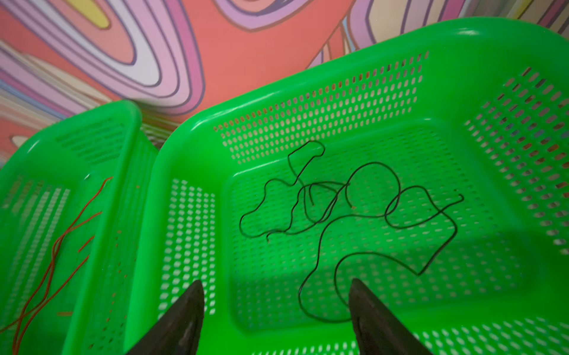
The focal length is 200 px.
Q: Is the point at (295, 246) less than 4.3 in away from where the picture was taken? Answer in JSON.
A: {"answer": false}
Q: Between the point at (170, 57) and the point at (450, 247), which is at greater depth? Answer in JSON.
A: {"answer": "point at (170, 57)"}
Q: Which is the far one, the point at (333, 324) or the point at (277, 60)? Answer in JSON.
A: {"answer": "point at (277, 60)"}
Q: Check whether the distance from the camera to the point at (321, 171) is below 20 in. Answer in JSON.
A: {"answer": true}
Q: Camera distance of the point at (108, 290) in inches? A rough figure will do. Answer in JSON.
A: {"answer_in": 8}
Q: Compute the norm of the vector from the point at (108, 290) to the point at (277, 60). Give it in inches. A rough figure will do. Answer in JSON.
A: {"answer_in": 13}
